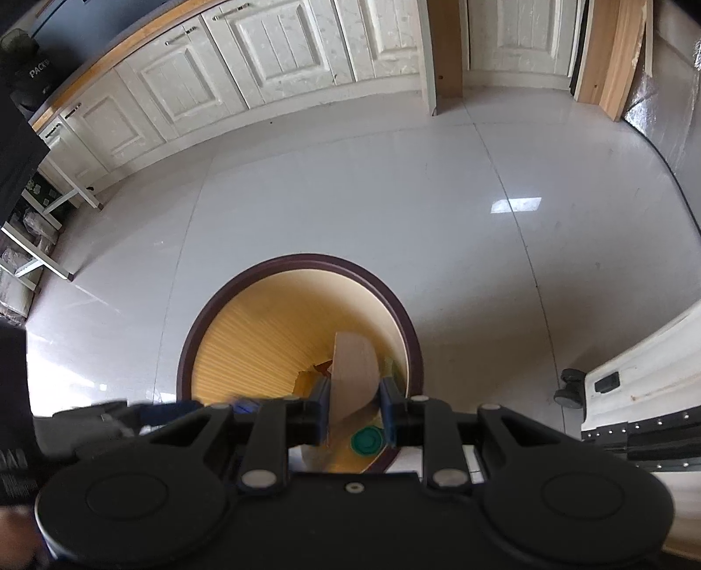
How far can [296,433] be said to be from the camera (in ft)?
0.30

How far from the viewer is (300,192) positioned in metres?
0.73

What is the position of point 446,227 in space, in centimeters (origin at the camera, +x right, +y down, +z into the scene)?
(17.3, -15.0, 61.4)

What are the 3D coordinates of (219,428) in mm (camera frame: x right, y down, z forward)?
(-36, 33, 76)

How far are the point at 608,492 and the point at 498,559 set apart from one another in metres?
0.03

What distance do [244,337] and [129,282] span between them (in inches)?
24.98

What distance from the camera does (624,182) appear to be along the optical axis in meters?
0.57

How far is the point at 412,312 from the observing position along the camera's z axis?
0.56m

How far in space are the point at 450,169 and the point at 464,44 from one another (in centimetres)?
43.1

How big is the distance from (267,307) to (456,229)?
0.41 meters

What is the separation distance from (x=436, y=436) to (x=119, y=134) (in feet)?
4.41

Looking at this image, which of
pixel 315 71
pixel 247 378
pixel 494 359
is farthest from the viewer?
pixel 315 71

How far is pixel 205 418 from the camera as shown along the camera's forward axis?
0.271 ft

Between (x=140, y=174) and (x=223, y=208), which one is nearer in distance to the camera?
(x=223, y=208)

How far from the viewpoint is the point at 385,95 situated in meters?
0.85

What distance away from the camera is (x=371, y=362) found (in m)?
0.14

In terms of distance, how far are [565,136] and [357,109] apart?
60.3 cm

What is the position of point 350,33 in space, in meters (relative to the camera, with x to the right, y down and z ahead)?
(-0.020, -0.730, 0.659)

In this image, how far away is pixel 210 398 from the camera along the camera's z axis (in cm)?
32.8

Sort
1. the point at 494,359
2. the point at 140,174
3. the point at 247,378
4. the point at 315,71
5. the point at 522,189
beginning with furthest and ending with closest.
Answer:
the point at 140,174 > the point at 315,71 > the point at 522,189 > the point at 494,359 > the point at 247,378

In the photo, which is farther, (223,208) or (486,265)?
(223,208)

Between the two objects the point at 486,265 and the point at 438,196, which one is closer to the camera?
the point at 486,265

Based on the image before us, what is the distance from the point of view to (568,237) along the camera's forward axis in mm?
551
